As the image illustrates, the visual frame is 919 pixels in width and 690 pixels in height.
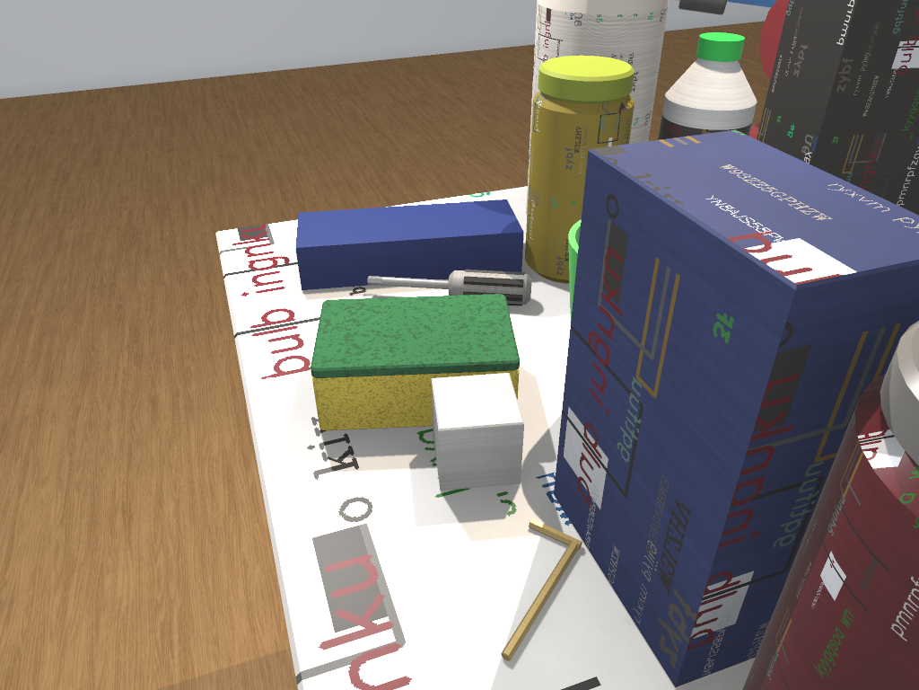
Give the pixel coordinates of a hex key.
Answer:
(547, 587)

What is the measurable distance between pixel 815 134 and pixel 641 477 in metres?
0.214

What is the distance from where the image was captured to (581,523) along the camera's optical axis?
0.297 m

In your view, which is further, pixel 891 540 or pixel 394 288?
pixel 394 288

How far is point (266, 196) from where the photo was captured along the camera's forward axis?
2.254 metres

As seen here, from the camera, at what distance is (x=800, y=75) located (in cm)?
35.4

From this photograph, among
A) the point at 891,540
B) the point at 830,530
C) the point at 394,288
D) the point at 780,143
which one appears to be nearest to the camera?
the point at 891,540

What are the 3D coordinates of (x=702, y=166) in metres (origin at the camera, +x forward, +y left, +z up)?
(0.217, -0.074, 0.054)

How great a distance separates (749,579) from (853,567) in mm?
70

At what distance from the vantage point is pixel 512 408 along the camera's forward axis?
31.3cm

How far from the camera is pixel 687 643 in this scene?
0.232 meters

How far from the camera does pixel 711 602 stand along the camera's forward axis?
8.70 inches

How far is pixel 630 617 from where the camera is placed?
0.883ft

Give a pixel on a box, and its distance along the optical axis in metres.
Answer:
(718, 375), 0.189 metres

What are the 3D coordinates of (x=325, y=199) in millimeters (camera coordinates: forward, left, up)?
(2229, 420, 454)

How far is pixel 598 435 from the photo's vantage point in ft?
0.869

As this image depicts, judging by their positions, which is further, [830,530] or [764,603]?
[764,603]

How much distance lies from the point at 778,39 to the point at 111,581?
3.575 ft

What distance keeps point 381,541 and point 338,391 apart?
0.078 m
